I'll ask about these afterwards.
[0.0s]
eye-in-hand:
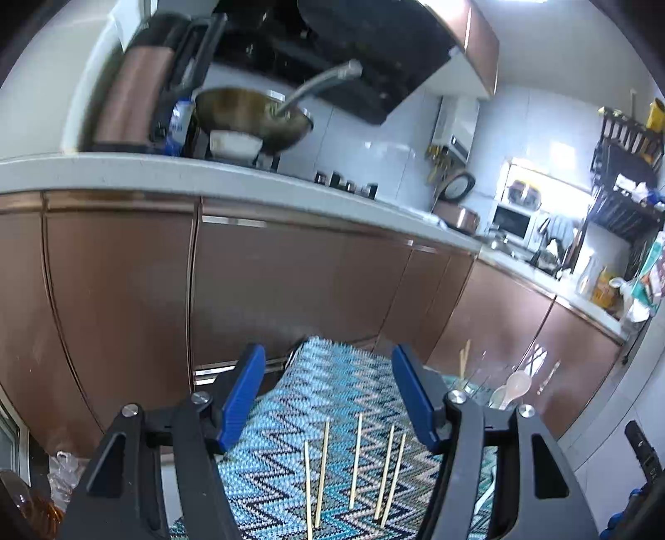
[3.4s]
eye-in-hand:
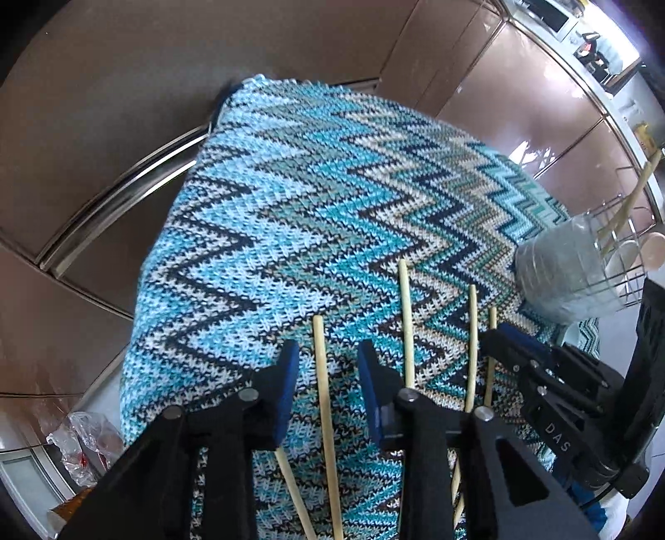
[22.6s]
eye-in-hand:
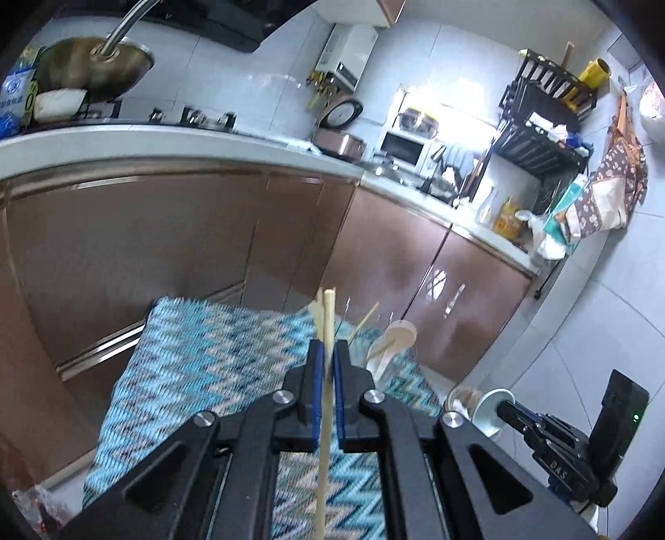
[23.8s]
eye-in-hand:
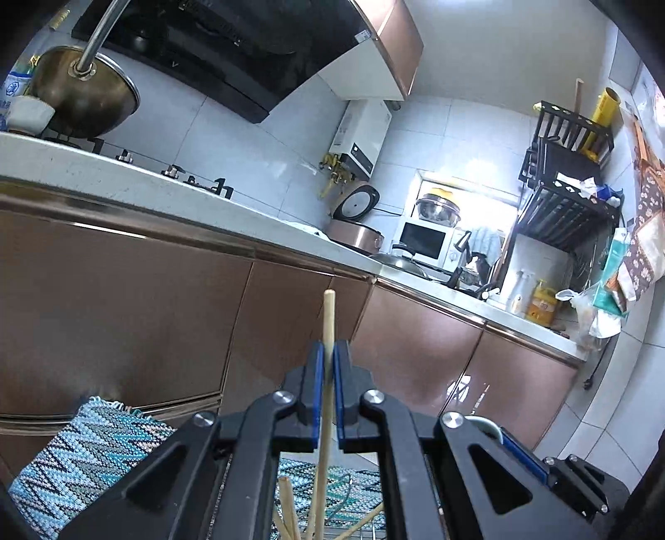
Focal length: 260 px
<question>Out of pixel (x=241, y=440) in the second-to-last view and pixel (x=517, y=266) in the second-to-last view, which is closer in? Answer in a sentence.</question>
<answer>Pixel (x=241, y=440) in the second-to-last view is nearer.</answer>
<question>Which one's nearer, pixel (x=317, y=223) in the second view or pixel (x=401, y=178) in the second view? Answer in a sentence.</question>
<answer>Pixel (x=317, y=223) in the second view sits closer.</answer>
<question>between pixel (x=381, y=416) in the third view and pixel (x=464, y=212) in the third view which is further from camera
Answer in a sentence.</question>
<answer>Pixel (x=464, y=212) in the third view is the farther one.</answer>
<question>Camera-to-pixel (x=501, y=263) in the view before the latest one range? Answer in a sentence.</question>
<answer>The camera is 90.4 centimetres from pixel (x=501, y=263) in the view before the latest one.</answer>
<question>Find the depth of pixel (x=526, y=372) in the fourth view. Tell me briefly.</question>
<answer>Looks like 65.0 centimetres.</answer>
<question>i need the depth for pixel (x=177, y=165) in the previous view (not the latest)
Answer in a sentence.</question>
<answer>Pixel (x=177, y=165) in the previous view (not the latest) sits about 34.4 centimetres away.</answer>
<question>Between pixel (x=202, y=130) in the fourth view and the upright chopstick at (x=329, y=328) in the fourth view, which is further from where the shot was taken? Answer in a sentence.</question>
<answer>That's pixel (x=202, y=130) in the fourth view.</answer>
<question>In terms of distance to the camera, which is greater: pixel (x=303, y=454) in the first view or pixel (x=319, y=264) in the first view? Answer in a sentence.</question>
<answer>It's pixel (x=319, y=264) in the first view.</answer>
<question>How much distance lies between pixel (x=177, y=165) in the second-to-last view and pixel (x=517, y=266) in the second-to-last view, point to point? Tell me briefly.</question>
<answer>~119.0 centimetres</answer>
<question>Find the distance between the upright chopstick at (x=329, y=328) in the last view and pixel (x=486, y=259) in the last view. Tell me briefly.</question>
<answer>Somewhere around 122.4 centimetres.</answer>
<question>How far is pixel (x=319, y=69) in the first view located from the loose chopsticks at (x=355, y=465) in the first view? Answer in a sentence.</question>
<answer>I'd say 113.4 centimetres.</answer>
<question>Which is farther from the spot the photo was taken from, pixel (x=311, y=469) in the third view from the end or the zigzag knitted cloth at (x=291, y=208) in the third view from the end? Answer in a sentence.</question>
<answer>The zigzag knitted cloth at (x=291, y=208) in the third view from the end is the farther one.</answer>
